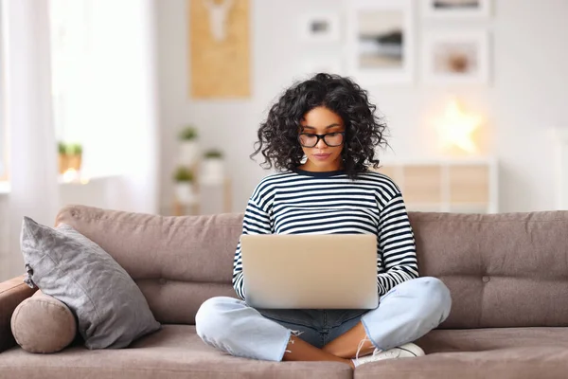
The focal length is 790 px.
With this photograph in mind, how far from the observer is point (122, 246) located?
2.46 meters

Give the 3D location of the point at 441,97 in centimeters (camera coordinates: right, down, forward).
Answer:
(121, -71, 604)

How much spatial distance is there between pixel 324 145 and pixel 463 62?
4.00m

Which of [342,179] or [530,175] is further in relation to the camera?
[530,175]

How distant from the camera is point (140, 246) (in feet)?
8.10

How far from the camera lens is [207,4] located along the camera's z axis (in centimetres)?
611

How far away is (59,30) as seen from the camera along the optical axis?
16.5ft

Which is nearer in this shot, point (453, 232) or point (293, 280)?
point (293, 280)

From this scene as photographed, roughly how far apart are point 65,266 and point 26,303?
0.15m

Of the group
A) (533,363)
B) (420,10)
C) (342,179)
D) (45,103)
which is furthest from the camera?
(420,10)

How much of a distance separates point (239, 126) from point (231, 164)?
30cm

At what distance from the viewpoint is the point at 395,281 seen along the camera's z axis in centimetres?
217

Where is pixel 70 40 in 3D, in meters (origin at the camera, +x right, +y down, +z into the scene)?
(-1.39, -0.97, 5.14)

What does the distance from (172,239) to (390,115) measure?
12.5 ft

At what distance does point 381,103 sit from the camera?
6.04 metres

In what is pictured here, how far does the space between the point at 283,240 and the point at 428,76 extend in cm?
438

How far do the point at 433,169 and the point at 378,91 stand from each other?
2.52 ft

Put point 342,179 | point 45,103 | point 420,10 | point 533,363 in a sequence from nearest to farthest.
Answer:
1. point 533,363
2. point 342,179
3. point 45,103
4. point 420,10

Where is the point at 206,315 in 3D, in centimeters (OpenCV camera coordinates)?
(-20, 32, 200)

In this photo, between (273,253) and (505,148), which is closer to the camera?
(273,253)

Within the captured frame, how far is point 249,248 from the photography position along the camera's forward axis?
194 cm

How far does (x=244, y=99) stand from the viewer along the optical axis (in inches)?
241

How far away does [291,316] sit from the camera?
83.0 inches
